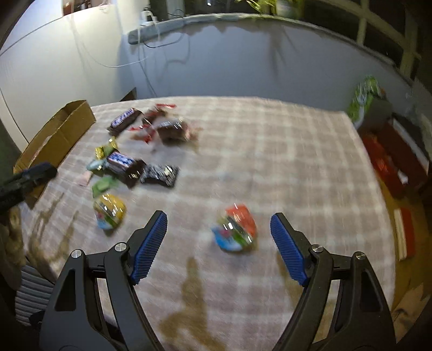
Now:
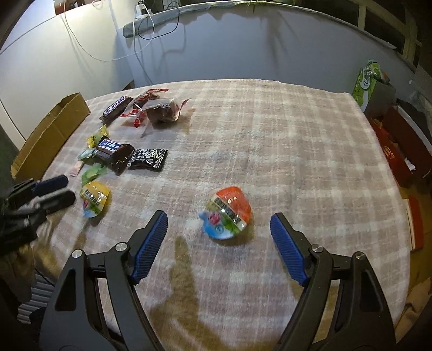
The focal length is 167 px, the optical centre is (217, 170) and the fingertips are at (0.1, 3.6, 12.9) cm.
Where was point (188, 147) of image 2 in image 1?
[197, 166]
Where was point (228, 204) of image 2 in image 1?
[235, 219]
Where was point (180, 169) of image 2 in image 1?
[191, 187]
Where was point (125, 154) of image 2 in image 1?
[138, 169]
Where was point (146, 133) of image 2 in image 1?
[156, 149]
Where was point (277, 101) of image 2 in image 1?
[278, 123]
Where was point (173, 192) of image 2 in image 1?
[185, 208]
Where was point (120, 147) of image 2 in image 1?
[133, 162]
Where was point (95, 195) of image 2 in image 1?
[109, 207]
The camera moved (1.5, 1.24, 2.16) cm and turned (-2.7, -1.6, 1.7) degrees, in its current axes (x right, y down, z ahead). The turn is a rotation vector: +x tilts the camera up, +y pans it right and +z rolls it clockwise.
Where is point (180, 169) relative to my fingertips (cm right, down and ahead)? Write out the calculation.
Same point in image 1: (191, 187)
Lens distortion: small
Without the rotation = (191, 187) rotated by (2.7, 1.6, -1.7) degrees = (196, 180)
Disparity in x = 196 - 180 = 16 px
Pixels from centre = 196 - 217 = -21 px
Depth = (focal length × move right - pixels from centre × move ahead) / disparity = (167 × 1.5 - (-21) × 2.16) / 16 = (250.5 - (-45.36)) / 16 = 295.86 / 16 = 18.5 cm
Right of the camera = (x - centre x) × depth / focal length = (180 - 217) × 18.5 / 167 = -4.1 cm
Down from the camera = (y - centre y) × depth / focal length = (169 - 170) × 18.5 / 167 = -0.1 cm
From the fingertips = (right, down, depth) - fingertips = (-4.1, -0.1, 18.5) - (0.1, 3.6, 12.9) = (-4.2, -3.7, 5.6) cm
Is that point where the fingertips would close? no
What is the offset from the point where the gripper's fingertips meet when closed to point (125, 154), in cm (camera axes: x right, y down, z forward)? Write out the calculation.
Same point in image 1: (138, 169)
Lens distortion: too large to triangulate
Depth by eye ≈ 19.0 cm
Right of the camera ≈ -11.7 cm
Down from the camera ≈ -2.2 cm
From the fingertips = (right, down, depth) - fingertips = (-11.7, -2.2, 19.0) - (0.1, 3.6, 12.9) = (-11.8, -5.8, 6.1) cm
Is that point where the fingertips would close? no
